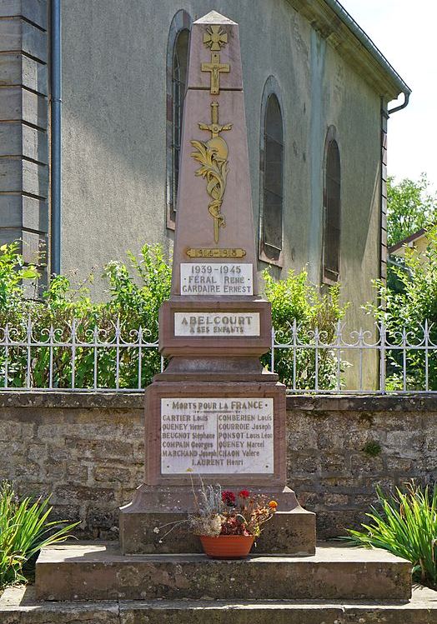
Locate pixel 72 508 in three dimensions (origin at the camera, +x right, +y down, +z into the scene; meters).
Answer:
(-1.16, 1.56, 9.37)

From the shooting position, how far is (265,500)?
7.76 metres

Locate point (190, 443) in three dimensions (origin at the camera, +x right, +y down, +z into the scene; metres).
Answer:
(-0.19, 0.89, 7.97)

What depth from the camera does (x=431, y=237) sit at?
11117 mm

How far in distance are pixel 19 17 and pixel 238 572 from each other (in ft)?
21.7

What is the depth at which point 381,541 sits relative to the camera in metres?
8.34

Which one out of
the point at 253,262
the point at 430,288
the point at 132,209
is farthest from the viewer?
the point at 132,209

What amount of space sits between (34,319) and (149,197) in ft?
14.3

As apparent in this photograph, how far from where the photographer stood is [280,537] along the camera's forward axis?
25.4ft

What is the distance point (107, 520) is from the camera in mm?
9328

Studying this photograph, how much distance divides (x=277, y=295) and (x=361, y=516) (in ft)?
8.47

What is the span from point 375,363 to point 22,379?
1253cm

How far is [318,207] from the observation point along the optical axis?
20.2 metres

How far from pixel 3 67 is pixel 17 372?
3.44 meters

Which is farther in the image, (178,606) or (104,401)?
(104,401)

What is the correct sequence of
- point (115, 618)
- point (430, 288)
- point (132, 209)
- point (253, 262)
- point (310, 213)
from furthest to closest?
point (310, 213) → point (132, 209) → point (430, 288) → point (253, 262) → point (115, 618)

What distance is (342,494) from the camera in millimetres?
9508

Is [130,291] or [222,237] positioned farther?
[130,291]

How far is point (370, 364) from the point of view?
21312 mm

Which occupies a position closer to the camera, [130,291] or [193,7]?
[130,291]

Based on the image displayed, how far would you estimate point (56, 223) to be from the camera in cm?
1217

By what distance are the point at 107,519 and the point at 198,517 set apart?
201 cm

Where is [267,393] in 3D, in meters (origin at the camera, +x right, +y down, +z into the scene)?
(0.33, 0.56, 8.02)
